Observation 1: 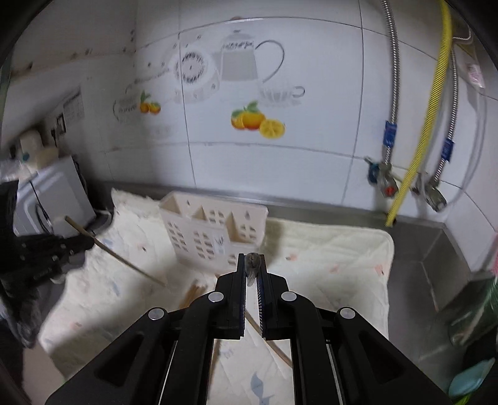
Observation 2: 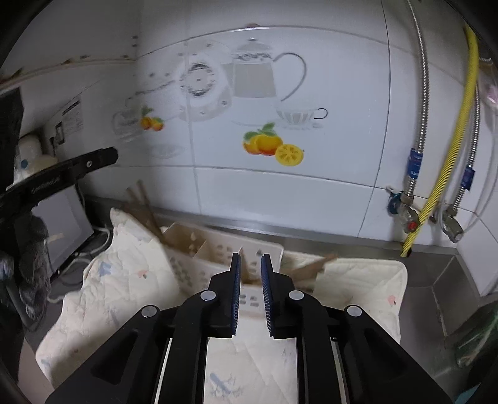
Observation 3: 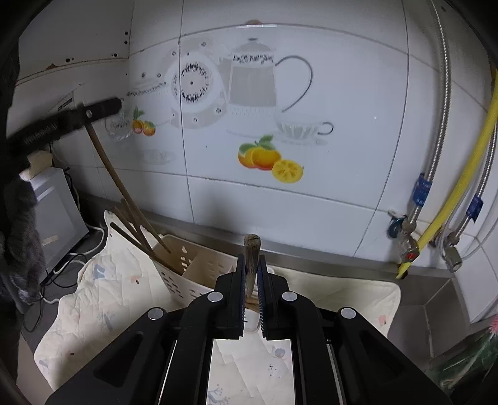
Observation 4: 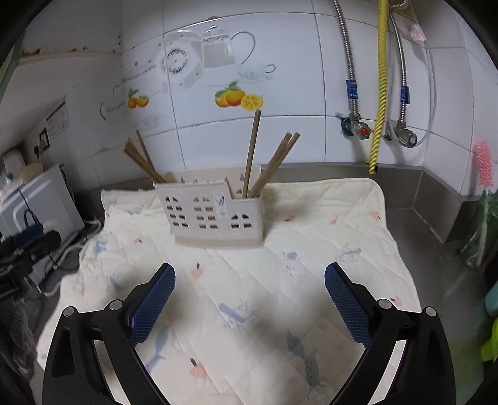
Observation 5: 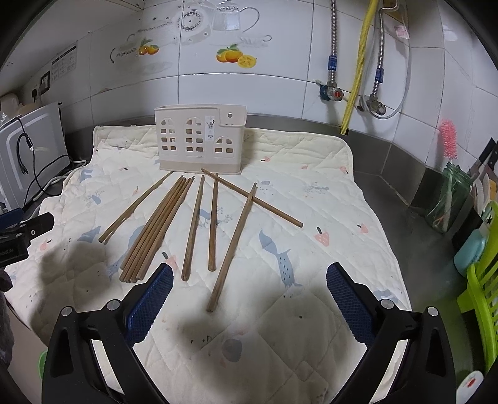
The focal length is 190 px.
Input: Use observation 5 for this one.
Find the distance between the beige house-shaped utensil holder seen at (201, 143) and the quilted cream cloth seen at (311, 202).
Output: ~9.6 inches
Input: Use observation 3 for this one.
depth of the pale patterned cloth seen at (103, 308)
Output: Depth: 11.9 inches.
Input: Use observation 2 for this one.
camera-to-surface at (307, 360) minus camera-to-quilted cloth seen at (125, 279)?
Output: That's about -13.0 inches.
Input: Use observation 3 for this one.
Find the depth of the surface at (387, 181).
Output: Somewhere near 9.1 inches.
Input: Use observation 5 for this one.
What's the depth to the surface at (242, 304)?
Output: About 7.2 inches.
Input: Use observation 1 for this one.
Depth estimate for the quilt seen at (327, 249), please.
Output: About 15.1 inches from the camera.
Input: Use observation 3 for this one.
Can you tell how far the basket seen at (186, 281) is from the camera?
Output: 9.9 inches, roughly.
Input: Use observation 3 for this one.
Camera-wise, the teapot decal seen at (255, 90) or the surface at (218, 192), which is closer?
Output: The closer one is the teapot decal seen at (255, 90).
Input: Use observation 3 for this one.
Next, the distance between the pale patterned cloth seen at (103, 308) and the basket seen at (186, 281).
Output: The distance is about 11.0 inches.
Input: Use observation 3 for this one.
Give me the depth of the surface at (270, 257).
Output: Roughly 13.7 inches.
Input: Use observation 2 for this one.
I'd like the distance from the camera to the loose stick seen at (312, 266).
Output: 13.6 inches, roughly.
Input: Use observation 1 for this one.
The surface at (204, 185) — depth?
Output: Its depth is about 17.1 inches.
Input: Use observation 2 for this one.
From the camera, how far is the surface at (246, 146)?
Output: Close to 12.0 inches.
